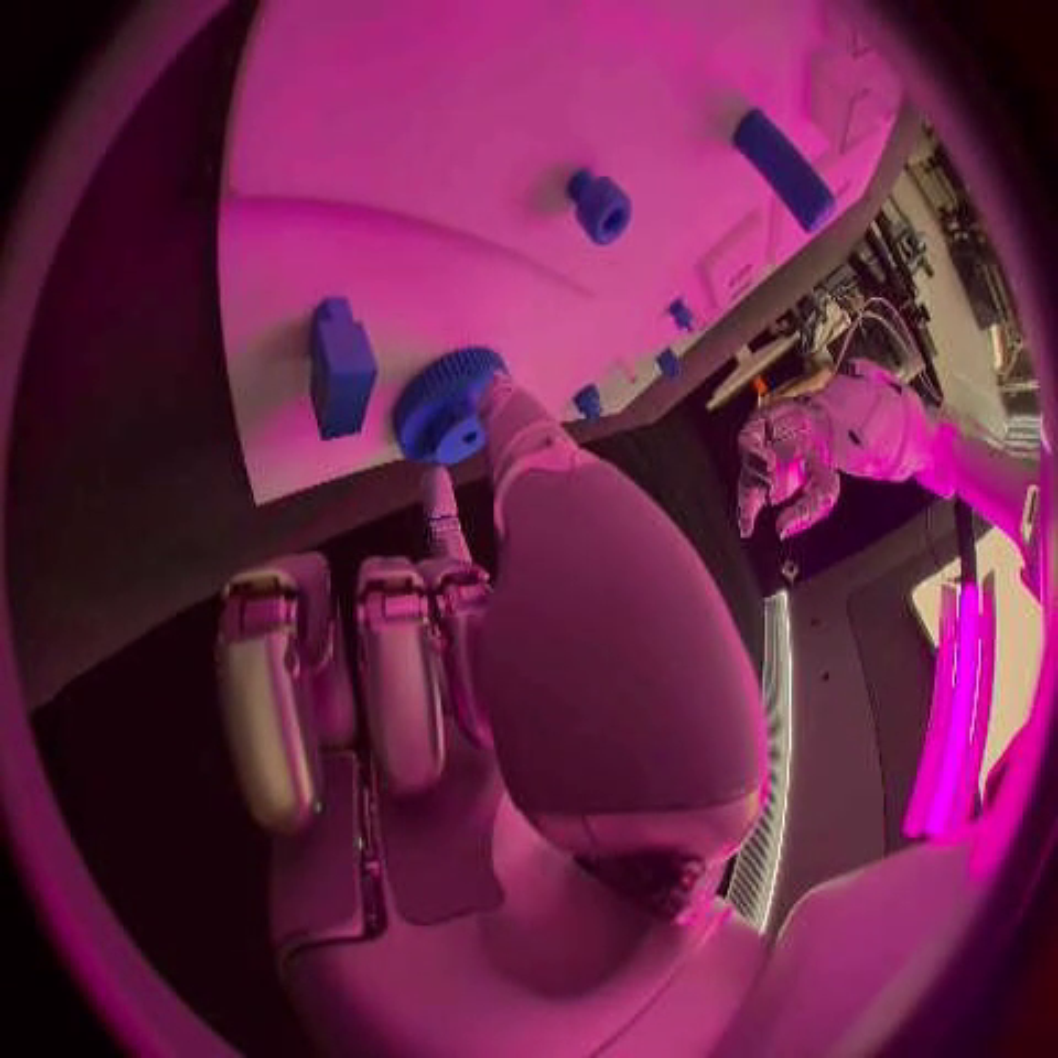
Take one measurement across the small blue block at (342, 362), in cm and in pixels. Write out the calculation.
Actual size ~ 3.1 cm
Endpoints: (342, 298), (342, 437)
Apparent size = 437 - 298 = 139 px
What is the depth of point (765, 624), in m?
1.891
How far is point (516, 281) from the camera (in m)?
0.095
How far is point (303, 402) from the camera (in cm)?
8.3
